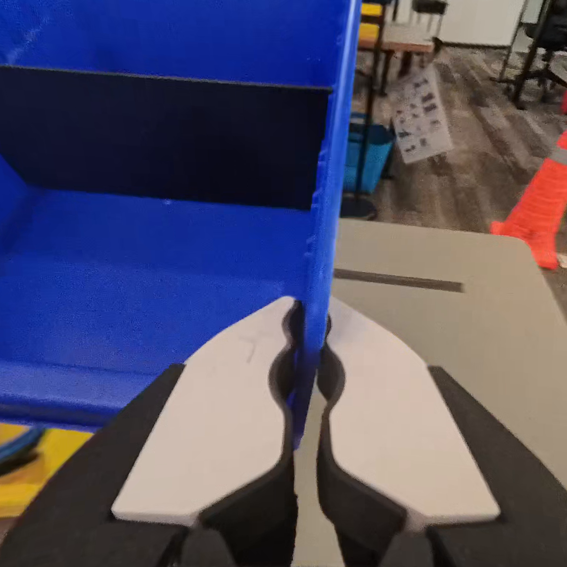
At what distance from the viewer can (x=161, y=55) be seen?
322mm

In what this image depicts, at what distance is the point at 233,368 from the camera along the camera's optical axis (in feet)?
0.305

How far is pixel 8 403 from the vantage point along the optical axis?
0.131 metres

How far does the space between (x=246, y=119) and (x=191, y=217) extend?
0.070 m

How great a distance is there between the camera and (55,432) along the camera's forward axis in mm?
340

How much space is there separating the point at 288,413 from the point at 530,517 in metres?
0.046

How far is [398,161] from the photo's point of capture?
2.655 metres

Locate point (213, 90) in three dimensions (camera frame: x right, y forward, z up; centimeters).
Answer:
(-3.1, 19.7, 8.7)

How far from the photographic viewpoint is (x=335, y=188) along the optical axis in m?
0.127

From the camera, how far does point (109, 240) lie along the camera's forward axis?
0.242 metres

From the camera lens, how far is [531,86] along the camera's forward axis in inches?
170.56

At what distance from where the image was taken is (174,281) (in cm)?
22.4

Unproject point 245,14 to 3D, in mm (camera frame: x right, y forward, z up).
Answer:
(-24, 294, 179)

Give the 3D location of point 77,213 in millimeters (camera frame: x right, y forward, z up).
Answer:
(-123, 255, 40)
